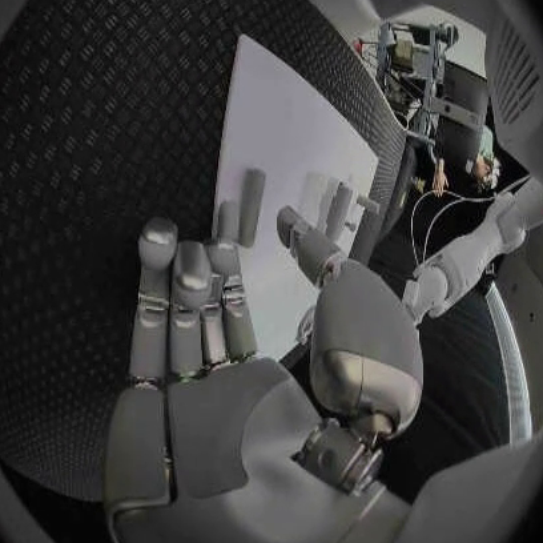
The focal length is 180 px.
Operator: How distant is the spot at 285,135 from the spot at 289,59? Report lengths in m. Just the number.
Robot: 0.054
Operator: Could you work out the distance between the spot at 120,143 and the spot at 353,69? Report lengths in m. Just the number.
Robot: 0.265
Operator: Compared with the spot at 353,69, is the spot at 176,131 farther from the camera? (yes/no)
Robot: no
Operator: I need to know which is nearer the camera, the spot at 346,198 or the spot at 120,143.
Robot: spot at 120,143
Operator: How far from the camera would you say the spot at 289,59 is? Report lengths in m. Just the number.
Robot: 0.105
